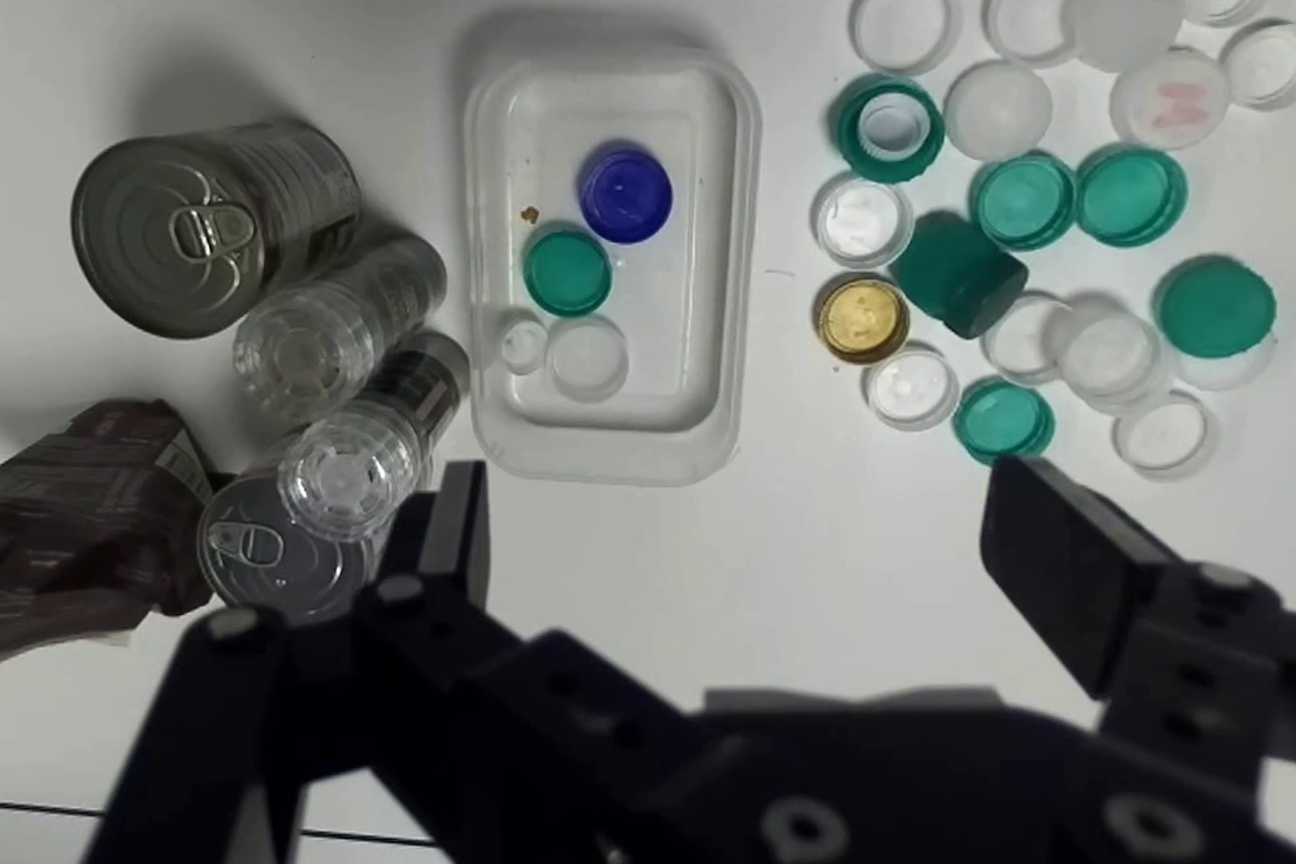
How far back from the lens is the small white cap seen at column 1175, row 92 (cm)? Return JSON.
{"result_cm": 35.8}
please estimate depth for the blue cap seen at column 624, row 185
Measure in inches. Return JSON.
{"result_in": 15.9}
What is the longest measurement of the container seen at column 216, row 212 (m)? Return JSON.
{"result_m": 0.116}
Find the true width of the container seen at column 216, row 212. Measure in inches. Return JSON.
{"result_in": 2.7}
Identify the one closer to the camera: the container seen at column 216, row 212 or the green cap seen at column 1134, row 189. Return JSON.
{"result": "container"}
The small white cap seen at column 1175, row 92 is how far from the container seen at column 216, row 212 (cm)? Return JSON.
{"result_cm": 37.0}
